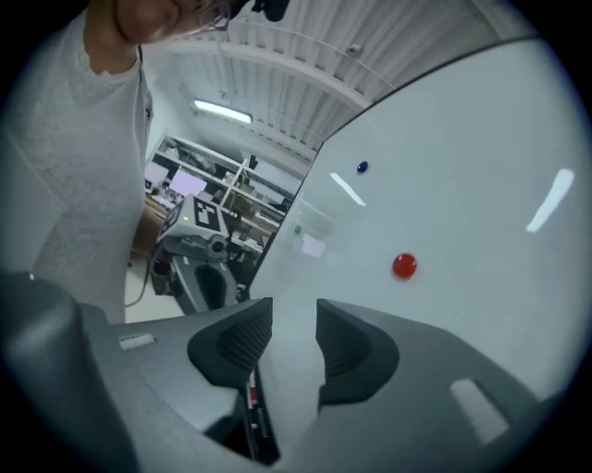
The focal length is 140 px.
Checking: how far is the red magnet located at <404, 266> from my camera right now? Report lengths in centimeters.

13.6 centimeters

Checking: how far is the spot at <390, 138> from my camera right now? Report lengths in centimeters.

24.6 centimeters

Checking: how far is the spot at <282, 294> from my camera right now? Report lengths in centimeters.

37.0 centimeters

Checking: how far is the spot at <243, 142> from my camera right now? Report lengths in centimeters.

263.5 centimeters

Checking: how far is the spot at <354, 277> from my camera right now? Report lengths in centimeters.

20.3 centimeters

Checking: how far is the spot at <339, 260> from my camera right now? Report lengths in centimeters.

25.0 centimeters

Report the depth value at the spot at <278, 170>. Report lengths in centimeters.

332.7 centimeters

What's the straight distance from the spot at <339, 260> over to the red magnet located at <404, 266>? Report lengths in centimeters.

12.4 centimeters

